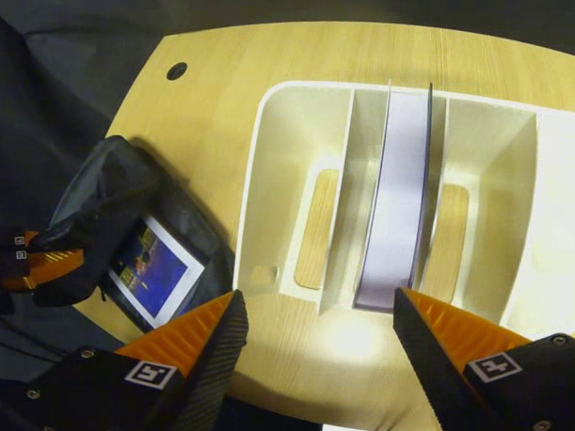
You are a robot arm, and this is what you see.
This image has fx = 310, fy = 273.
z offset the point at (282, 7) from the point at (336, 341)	6.7 cm
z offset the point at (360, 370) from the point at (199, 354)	24.5 cm
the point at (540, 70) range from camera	30.2 cm
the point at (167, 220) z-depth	44.7 cm
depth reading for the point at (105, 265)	43.0 cm
